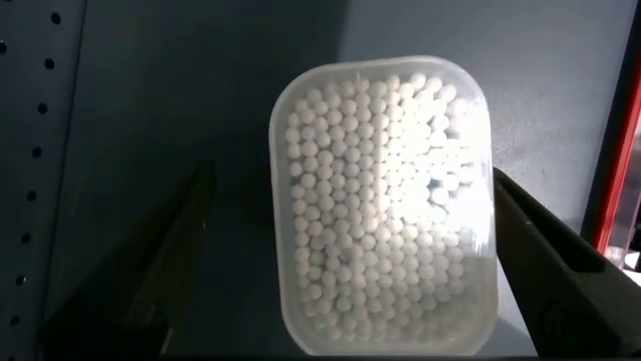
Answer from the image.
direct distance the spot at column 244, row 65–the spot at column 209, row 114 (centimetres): 3
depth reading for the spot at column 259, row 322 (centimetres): 19
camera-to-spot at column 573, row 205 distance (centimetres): 18
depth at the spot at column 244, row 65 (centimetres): 17
